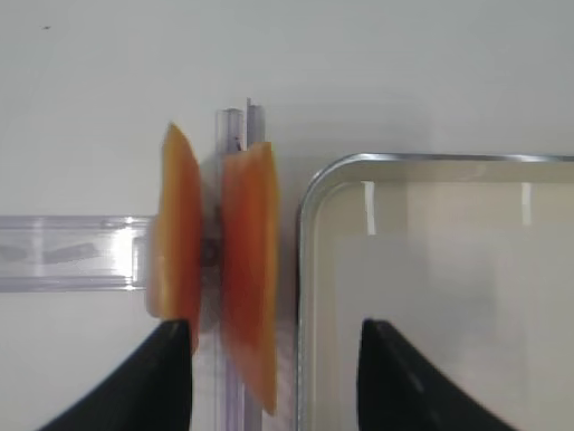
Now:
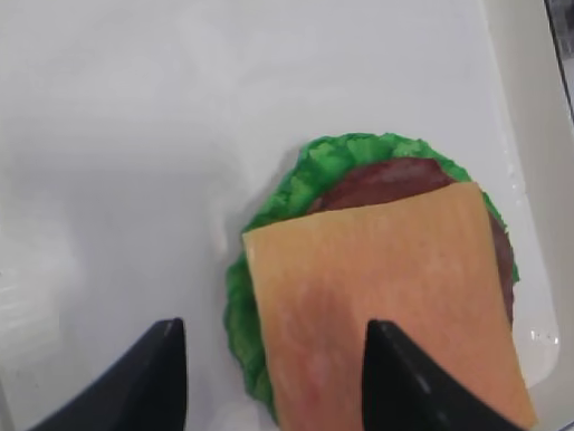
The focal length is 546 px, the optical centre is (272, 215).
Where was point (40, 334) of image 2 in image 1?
out of view
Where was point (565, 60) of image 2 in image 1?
out of view
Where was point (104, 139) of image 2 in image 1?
out of view
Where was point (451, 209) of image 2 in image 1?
out of view
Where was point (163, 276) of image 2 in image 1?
out of view
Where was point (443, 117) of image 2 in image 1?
out of view
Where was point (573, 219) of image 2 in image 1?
out of view
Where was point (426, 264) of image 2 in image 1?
out of view
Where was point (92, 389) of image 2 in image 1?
on the gripper
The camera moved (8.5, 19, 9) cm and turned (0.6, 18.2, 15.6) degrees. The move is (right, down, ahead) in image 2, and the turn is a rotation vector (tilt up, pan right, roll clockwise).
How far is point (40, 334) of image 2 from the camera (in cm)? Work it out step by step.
In image 1: out of view, so can't triangulate
Estimated depth ≈ 17.7 cm
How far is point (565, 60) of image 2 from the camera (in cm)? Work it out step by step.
In image 1: out of view, so can't triangulate
Estimated depth ≈ 26.5 cm
